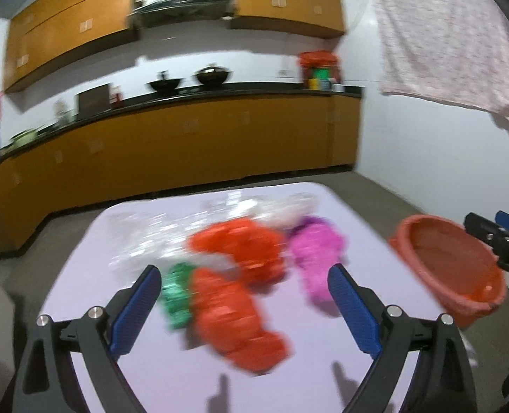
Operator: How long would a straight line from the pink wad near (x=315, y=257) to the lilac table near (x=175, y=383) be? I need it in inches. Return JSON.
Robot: {"answer_in": 7.4}
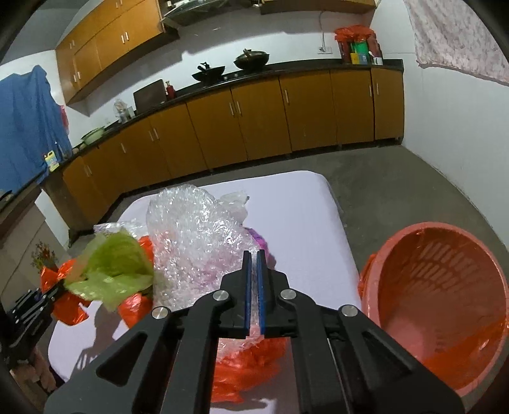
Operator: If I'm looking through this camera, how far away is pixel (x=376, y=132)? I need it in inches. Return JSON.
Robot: {"answer_in": 55.9}
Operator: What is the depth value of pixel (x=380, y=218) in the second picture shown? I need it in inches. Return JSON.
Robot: {"answer_in": 35.2}
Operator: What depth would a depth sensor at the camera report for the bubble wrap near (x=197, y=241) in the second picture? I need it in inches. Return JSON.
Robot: {"answer_in": 5.7}
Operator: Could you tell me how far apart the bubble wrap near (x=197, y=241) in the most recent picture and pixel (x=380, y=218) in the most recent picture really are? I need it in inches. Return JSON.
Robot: {"answer_in": 40.7}
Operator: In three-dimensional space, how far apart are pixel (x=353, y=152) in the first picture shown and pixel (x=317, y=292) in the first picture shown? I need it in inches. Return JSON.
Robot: {"answer_in": 79.2}
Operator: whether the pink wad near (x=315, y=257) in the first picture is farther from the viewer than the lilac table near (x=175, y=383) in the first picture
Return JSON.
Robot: {"answer": true}
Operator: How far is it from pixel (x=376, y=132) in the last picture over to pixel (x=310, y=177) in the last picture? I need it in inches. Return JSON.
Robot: {"answer_in": 60.4}
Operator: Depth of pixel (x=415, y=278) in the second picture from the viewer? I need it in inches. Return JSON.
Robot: {"answer_in": 10.2}
